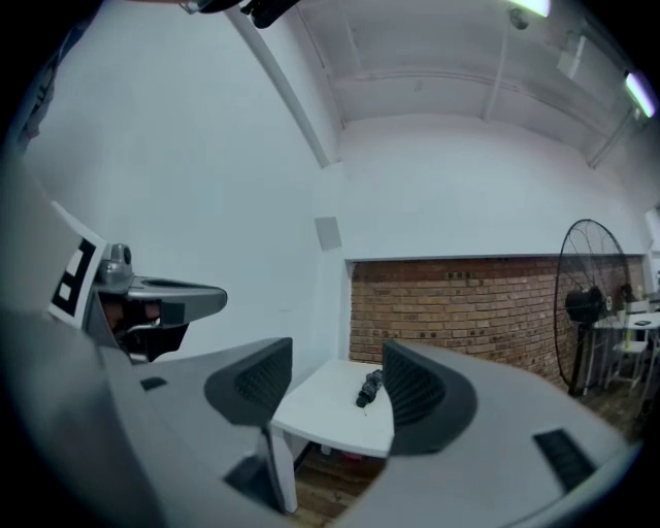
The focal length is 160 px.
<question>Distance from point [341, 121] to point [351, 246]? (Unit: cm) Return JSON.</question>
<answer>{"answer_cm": 159.9}</answer>
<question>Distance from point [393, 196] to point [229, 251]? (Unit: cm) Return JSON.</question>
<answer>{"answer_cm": 112.4}</answer>
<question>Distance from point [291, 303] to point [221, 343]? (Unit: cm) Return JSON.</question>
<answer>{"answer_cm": 38.6}</answer>
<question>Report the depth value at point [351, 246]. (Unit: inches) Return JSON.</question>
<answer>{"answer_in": 43.3}</answer>
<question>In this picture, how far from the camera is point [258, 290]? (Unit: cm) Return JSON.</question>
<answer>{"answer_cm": 53.0}</answer>
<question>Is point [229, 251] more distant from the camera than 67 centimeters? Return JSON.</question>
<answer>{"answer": false}</answer>
